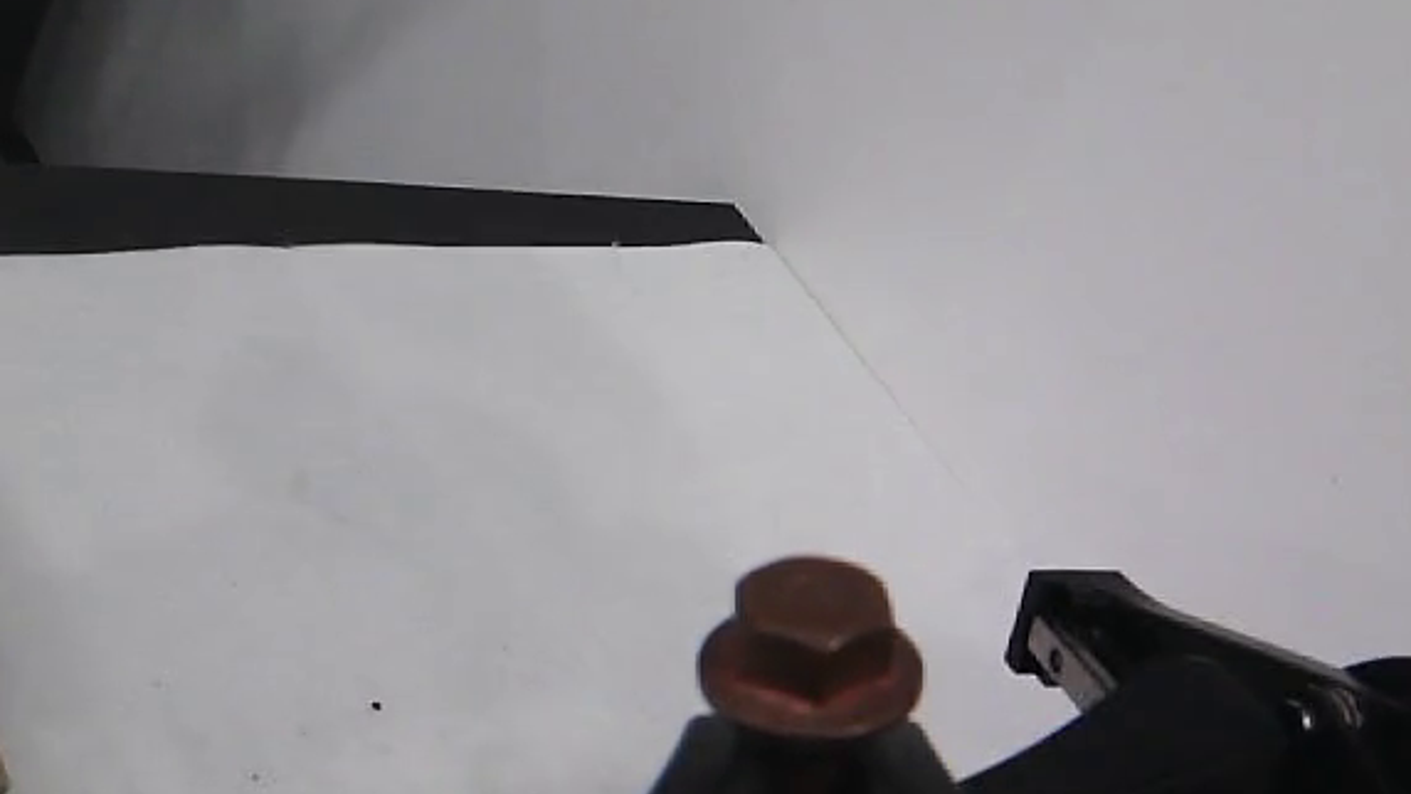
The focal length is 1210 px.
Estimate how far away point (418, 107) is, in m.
1.020
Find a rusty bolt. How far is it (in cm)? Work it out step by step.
Location: (815, 662)
Edge pixels: (704, 648), (913, 648)
Size in the image = 913 - 704 = 209 px
True size ≈ 1.8 cm
Depth = focal length · true size / size in the image = 1210 · 1.8 / 209 = 10.4 cm
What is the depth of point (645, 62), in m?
0.878
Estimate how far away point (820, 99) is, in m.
0.802
